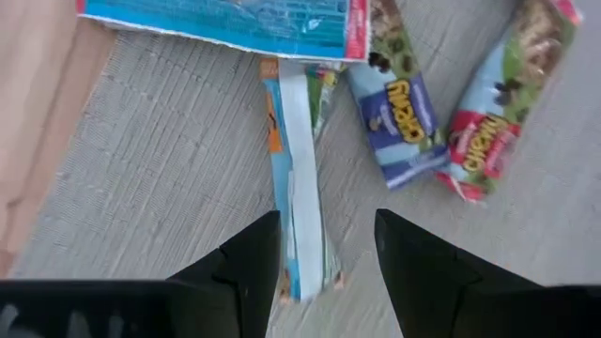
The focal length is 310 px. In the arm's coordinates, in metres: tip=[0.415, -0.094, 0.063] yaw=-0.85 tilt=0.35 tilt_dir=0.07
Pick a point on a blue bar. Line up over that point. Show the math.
Blue bar: at (301, 188)
Going straight down, the gripper lands at: (302, 202)
Offset right in the image ≈ -0.001 m
Offset up in the image ≈ 0.008 m
Image right, in the arm's axes = (cos(yaw), sin(yaw)) = (cos(-0.85), sin(-0.85)) = (0.660, -0.751)
Image up, in the arm's axes = (-sin(yaw), cos(yaw)) = (0.751, 0.660)
Move = offset right * image right + offset up * image up = -0.001 * (0.660, -0.751) + 0.008 * (0.751, 0.660) = (0.005, 0.006) m
Target = tip + move = (0.415, -0.094) + (0.005, 0.006) = (0.420, -0.088) m
Length of the move = sqrt(0.005^2 + 0.006^2) = 0.008 m
Already lined up (within 0.02 m)? 0.008 < 0.02, so yes
